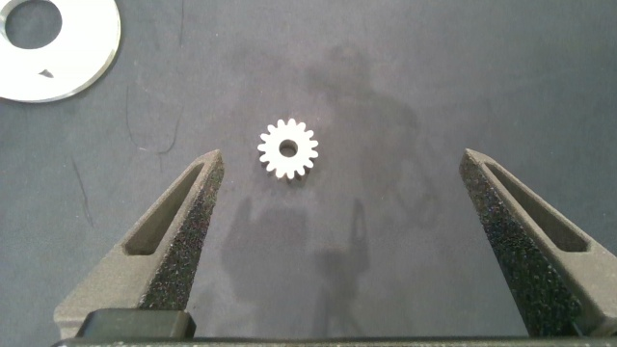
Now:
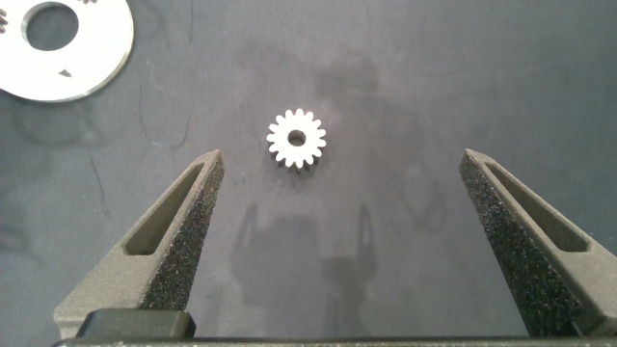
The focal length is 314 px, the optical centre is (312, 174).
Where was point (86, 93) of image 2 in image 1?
[70, 94]
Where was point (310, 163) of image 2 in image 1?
[302, 174]
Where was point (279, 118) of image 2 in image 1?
[270, 127]
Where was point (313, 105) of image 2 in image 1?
[306, 113]
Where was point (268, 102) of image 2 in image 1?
[260, 109]
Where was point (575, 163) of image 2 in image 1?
[564, 177]
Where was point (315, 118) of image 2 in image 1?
[308, 128]
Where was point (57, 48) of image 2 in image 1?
[38, 47]
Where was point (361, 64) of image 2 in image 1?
[355, 71]
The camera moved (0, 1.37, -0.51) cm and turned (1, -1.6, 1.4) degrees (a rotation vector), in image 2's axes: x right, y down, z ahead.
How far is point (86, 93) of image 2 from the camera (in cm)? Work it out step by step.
Same point in image 1: (70, 94)
Lens distortion: small
Corrected for the turn = (70, 94) rotated by (-1, 1.6, -1.4) degrees = (83, 107)
Disparity in y = 107 − 93 = 14 px
Pixels from centre = 107 − 174 = -67 px
Depth = (focal length × move down − pixels from centre × move ahead) / disparity = (314 × 1.37 − (-67) × (-0.51)) / 14 = (430.18 − 34.17) / 14 = 396.01 / 14 = 28.3 cm
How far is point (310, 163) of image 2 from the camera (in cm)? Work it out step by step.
Same point in image 1: (302, 174)
Lens distortion: small
Corrected for the turn = (302, 174) rotated by (-1, 1.6, -1.4) degrees = (311, 180)
Disparity in y = 180 − 163 = 17 px
Pixels from centre = 180 − 174 = 6 px
Depth = (focal length × move down − pixels from centre × move ahead) / disparity = (314 × 1.37 − 6 × (-0.51)) / 17 = (430.18 − (-3.06)) / 17 = 433.24 / 17 = 25.5 cm
